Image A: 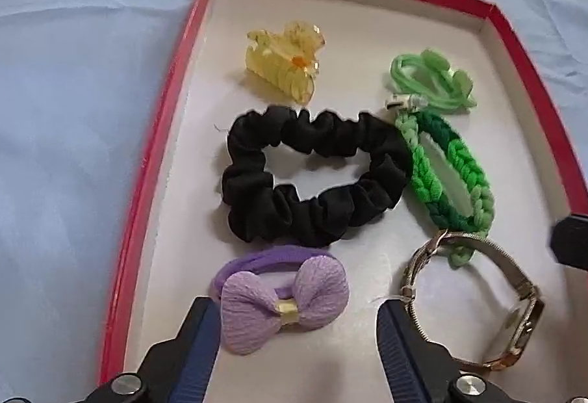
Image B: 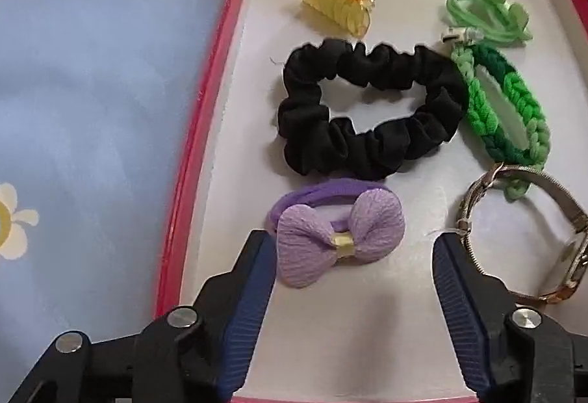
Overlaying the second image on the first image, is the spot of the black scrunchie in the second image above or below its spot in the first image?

above

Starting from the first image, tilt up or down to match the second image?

down

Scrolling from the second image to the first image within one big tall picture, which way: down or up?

up

